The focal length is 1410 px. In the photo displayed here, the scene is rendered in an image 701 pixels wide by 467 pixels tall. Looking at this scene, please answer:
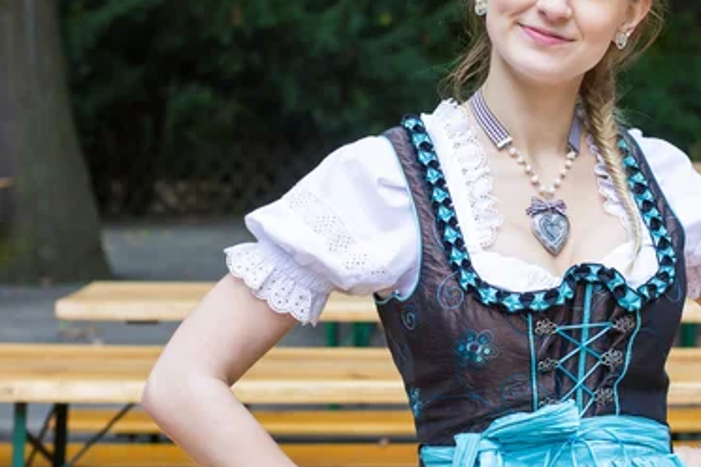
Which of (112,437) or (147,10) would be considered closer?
(112,437)

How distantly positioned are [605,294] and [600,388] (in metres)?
0.10

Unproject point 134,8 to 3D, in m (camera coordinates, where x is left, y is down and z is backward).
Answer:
(2.15, -2.24, -14.07)

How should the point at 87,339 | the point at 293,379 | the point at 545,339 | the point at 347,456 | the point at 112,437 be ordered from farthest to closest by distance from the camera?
the point at 87,339 > the point at 112,437 > the point at 347,456 > the point at 293,379 > the point at 545,339

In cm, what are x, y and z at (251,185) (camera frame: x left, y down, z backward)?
(114, -55, -1624)

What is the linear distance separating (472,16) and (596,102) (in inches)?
10.4

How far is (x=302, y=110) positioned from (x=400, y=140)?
13.0 meters

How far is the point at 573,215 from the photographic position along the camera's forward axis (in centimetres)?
162

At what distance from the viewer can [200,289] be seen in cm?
464

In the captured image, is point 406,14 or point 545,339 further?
point 406,14

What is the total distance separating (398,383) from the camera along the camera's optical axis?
3413 mm

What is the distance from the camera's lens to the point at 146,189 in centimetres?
1615

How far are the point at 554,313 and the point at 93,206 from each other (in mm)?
8529

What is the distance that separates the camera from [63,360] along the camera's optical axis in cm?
374

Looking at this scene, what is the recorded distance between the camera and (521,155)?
1.64 metres

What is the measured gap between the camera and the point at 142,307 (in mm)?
4139

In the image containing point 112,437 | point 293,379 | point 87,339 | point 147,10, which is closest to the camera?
point 293,379

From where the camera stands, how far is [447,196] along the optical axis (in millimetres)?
1548

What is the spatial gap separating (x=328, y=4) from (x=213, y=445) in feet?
44.8

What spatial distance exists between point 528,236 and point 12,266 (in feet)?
27.6

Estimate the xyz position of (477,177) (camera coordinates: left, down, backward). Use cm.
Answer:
(-14, -6, -160)

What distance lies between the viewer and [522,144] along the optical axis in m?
1.65

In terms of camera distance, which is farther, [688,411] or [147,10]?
[147,10]
